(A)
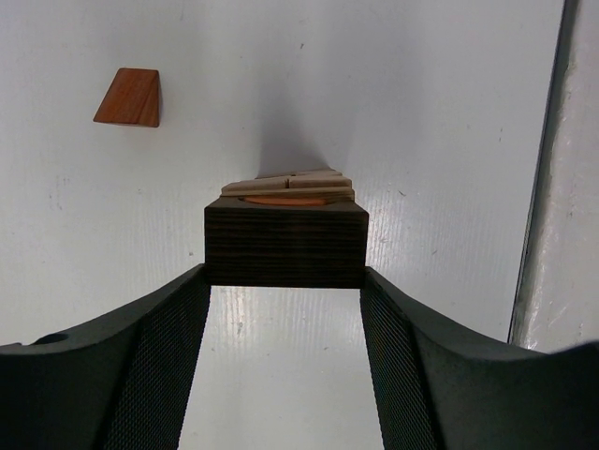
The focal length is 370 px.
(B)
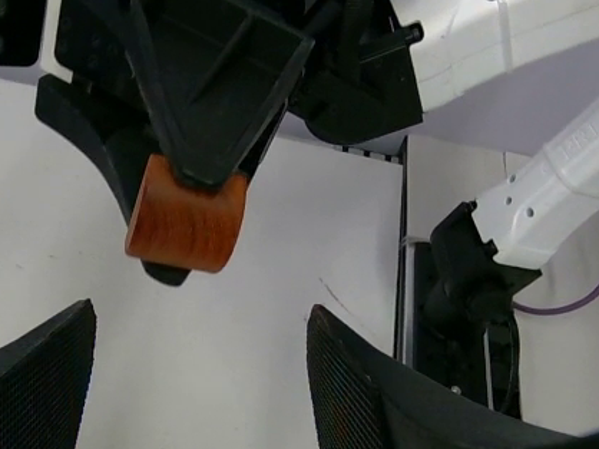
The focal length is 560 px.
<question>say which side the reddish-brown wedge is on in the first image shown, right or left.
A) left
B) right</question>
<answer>A)</answer>
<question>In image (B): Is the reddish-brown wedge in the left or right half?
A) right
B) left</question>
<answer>B)</answer>
